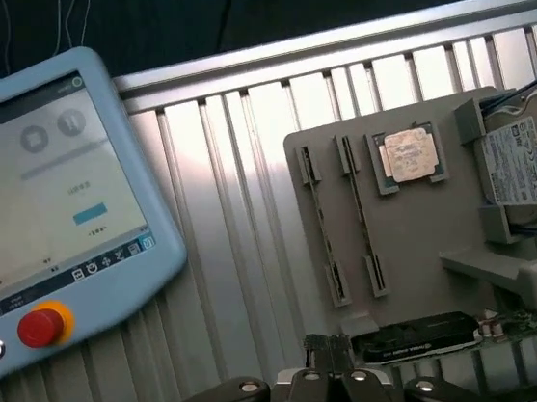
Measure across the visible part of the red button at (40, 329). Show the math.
Physical span ≈ 2.9 cm
Opposite edges: (36, 310), (45, 347)
Apparent span = sqrt((45 - 36)^2 + (347 - 310)^2) = 38 px
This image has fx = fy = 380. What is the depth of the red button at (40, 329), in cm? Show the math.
Distance from the camera = focal length * physical span / apparent span = 380 * 2.9 / 38 = 29.0 cm
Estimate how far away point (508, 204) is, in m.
0.312
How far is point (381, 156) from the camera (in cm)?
33.9
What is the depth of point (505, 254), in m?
0.354
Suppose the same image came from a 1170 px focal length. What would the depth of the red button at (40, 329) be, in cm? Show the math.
Distance from the camera = focal length * physical span / apparent span = 1170 * 2.9 / 38 = 89.3 cm
